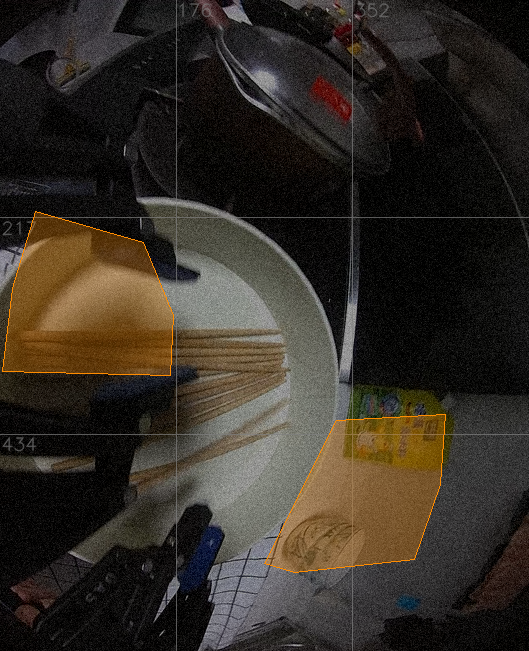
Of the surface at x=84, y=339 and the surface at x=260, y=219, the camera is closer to the surface at x=84, y=339.
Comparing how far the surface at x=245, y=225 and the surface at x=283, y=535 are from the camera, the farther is the surface at x=283, y=535.
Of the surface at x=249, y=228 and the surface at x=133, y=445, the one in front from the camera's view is the surface at x=133, y=445.
